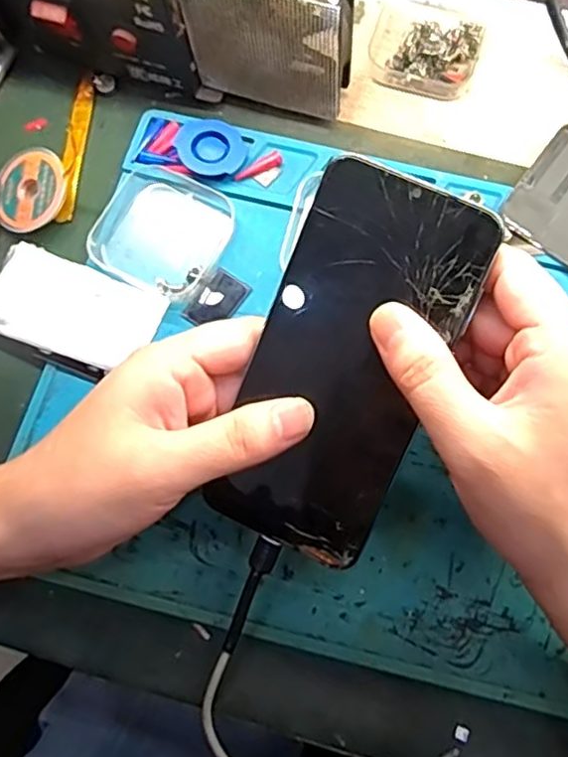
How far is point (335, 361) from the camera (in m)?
0.25
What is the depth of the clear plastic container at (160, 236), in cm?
34.5
